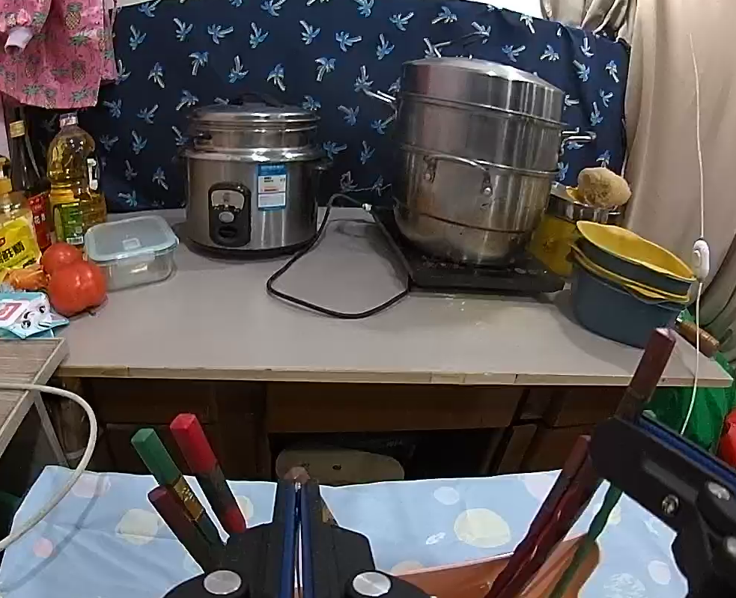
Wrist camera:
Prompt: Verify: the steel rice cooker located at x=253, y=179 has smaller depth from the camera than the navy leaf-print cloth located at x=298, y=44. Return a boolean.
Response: true

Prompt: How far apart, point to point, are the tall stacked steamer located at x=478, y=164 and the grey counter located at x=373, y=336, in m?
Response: 0.299

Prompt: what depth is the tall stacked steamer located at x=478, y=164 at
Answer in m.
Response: 0.649

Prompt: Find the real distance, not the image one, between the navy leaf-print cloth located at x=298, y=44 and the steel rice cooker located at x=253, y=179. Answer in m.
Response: 0.388

